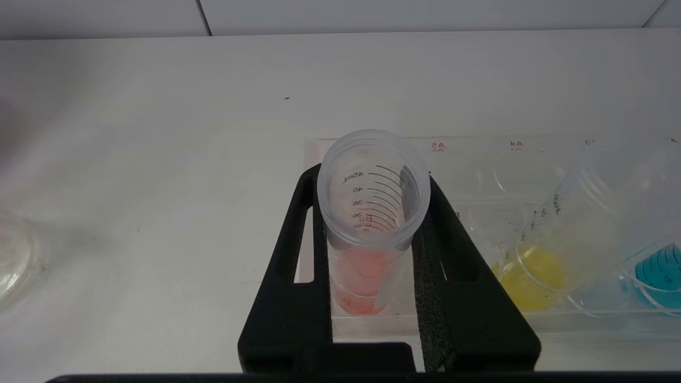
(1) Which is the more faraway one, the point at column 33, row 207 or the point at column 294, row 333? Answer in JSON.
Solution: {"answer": "point at column 33, row 207"}
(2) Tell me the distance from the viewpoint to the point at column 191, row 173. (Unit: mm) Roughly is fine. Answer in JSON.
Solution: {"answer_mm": 246}
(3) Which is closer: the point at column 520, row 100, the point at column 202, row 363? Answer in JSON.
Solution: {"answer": "point at column 202, row 363"}
